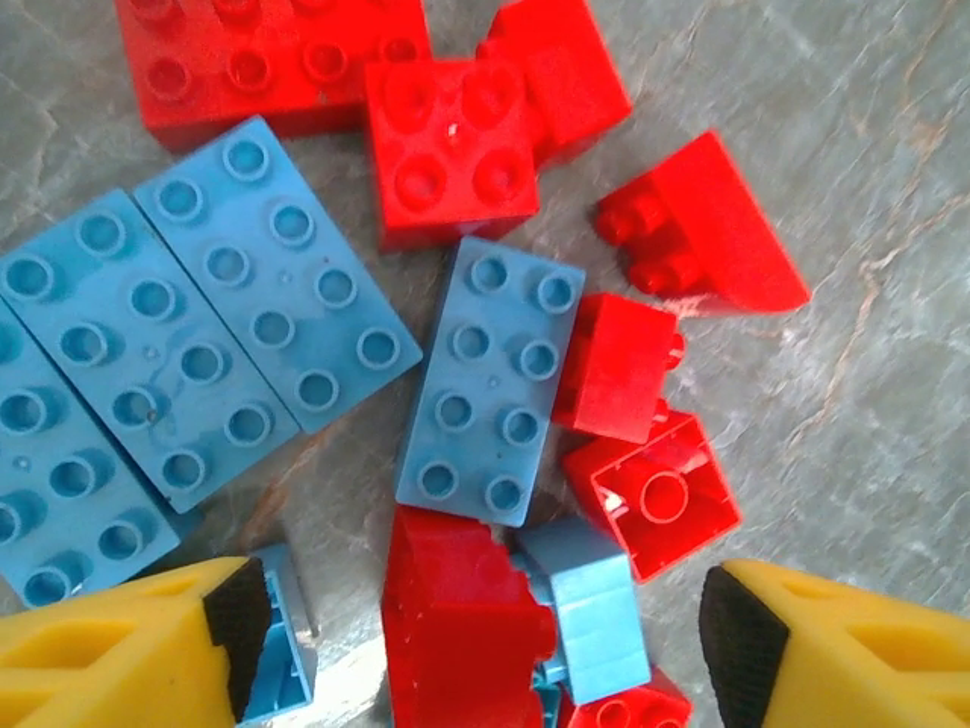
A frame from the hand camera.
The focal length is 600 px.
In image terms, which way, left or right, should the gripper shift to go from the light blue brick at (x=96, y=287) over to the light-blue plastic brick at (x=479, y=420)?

Right.

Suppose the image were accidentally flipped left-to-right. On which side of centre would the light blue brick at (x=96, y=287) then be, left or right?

Right.

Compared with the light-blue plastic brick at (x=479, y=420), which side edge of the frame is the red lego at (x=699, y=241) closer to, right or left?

Right.

